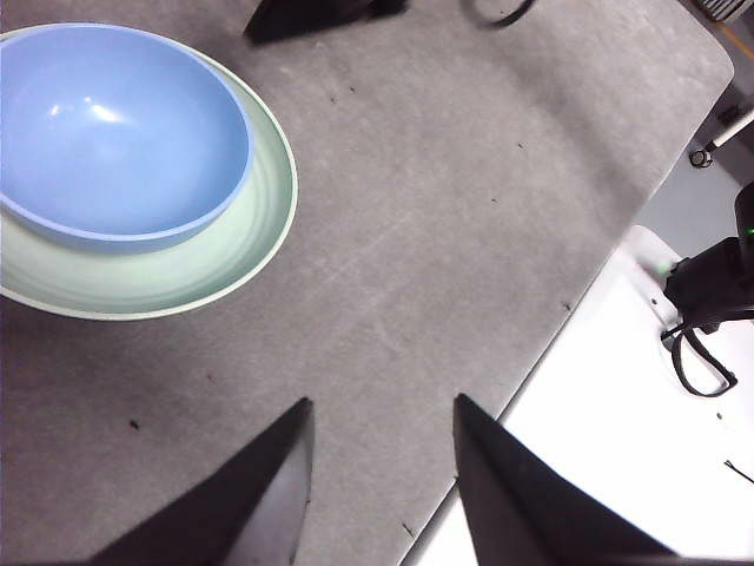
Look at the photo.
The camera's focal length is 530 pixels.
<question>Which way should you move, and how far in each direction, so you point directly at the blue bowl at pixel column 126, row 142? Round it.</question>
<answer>left by 16 centimetres, then up by 4 centimetres</answer>
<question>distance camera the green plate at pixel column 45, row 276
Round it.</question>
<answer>roughly 26 centimetres</answer>
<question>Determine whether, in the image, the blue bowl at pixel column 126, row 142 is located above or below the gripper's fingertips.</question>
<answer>above</answer>
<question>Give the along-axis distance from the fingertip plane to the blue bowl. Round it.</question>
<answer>roughly 23 centimetres</answer>
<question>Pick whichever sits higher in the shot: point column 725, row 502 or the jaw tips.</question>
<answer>the jaw tips</answer>
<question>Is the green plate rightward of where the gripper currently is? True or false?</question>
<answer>false</answer>
